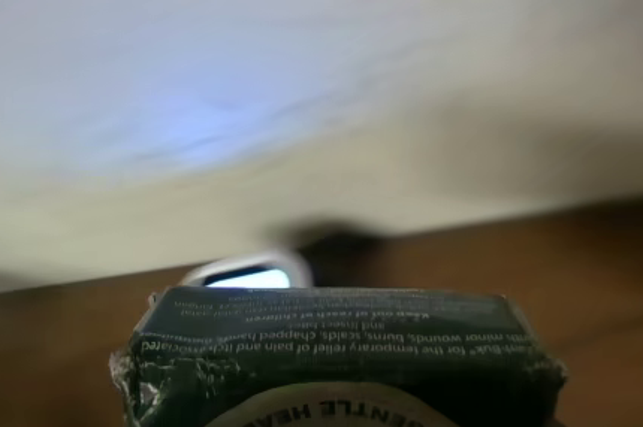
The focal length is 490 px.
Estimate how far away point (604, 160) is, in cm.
24.2
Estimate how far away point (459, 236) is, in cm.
32.0
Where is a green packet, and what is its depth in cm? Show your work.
Position in the image: (340, 409)
Edges: (125, 411), (552, 415)
Span in pixels = √((552 - 125)² + (415 - 411)²) = 427 px
Real span ≈ 6.1 cm
Distance from the camera = focal length × real span / span in pixels = 490 × 6.1 / 427 = 7.0 cm
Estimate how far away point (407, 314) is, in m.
0.08
